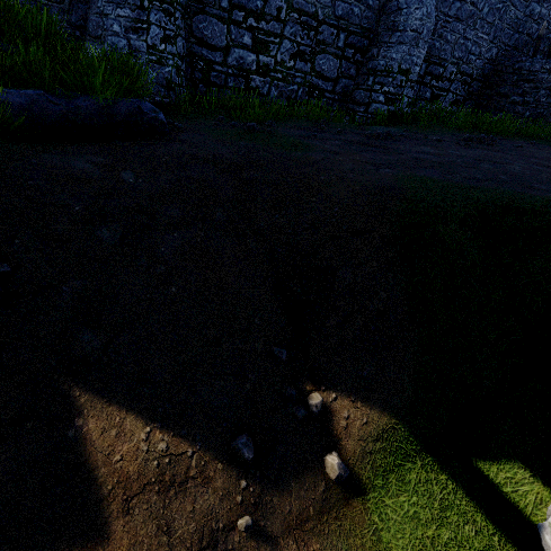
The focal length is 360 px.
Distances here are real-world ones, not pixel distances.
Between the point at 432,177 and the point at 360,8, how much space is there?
10.8 metres

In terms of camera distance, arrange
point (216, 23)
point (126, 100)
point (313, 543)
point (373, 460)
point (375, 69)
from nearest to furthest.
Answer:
point (313, 543) < point (373, 460) < point (126, 100) < point (216, 23) < point (375, 69)

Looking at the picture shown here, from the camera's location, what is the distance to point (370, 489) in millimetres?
4752

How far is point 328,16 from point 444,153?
8.00 metres

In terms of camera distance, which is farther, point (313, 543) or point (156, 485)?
point (313, 543)

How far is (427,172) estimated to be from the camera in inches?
302

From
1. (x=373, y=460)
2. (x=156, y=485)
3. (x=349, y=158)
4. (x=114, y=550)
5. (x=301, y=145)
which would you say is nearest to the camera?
(x=114, y=550)

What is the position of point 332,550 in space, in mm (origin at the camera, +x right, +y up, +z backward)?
(672, -3288, -4161)

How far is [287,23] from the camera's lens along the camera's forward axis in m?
13.4

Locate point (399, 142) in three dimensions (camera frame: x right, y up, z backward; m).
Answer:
(3.36, 3.63, -10.56)

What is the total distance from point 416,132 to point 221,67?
6929mm

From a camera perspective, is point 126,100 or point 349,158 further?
point 349,158

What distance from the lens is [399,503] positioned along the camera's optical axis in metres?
4.72

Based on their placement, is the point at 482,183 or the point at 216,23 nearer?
the point at 482,183

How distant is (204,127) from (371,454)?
802 centimetres

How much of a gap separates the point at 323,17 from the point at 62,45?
1051cm

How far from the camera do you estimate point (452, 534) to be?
15.2ft

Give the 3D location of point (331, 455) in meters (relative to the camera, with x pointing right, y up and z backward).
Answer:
(0.72, -2.38, -4.66)

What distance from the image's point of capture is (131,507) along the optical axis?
3.36 meters

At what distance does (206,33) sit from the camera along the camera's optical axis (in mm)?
12095

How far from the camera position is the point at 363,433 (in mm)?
4931

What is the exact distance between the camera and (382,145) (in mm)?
9759

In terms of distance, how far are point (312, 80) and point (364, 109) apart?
8.28 ft
